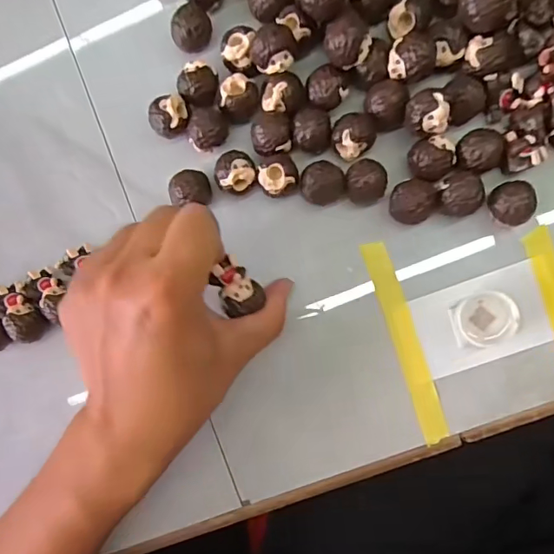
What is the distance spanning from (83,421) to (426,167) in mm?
238

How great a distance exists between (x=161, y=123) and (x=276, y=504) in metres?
0.251

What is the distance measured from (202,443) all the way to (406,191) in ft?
0.640

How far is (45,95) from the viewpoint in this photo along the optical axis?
1.111 feet

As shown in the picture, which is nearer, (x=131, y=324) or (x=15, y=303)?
(x=131, y=324)

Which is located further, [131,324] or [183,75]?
[183,75]

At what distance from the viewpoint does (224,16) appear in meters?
0.340

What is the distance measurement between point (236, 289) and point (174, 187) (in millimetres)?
82

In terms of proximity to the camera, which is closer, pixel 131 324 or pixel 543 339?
pixel 131 324

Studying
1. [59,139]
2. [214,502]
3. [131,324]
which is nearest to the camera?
[131,324]

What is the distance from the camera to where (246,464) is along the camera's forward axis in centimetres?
30.9

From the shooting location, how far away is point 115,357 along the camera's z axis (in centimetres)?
23.7

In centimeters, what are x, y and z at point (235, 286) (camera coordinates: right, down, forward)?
(-2.4, 0.6, 27.5)

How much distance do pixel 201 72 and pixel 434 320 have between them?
20.7 cm

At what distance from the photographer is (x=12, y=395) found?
319 mm

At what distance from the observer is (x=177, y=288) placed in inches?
8.88

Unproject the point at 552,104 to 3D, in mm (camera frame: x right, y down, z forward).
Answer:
(151, -93, 307)

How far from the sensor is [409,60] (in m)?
0.301

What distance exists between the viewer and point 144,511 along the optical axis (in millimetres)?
285

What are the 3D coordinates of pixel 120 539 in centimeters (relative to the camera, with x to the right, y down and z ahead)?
(-9.5, 16.0, 27.7)

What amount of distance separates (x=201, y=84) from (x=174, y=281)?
147 millimetres

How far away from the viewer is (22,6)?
35.0cm

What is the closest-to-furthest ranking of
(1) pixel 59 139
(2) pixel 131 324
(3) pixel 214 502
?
(2) pixel 131 324, (3) pixel 214 502, (1) pixel 59 139
